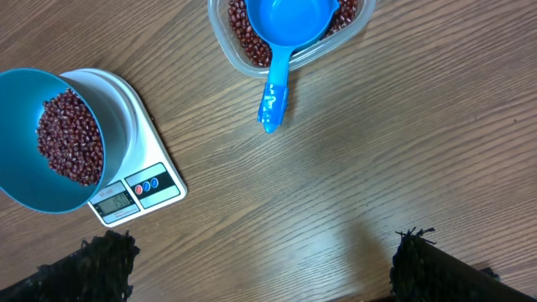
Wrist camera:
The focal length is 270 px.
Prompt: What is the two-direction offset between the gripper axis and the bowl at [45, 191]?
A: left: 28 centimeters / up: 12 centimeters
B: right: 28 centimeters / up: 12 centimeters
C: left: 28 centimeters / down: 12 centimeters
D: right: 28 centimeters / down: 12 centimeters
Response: C

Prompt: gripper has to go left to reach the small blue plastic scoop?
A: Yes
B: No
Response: B

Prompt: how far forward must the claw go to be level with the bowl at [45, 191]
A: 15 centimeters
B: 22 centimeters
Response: B

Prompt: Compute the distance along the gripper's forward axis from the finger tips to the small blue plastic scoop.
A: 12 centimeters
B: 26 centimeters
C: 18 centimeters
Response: B

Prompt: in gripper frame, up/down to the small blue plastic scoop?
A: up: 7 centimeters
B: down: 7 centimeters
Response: A

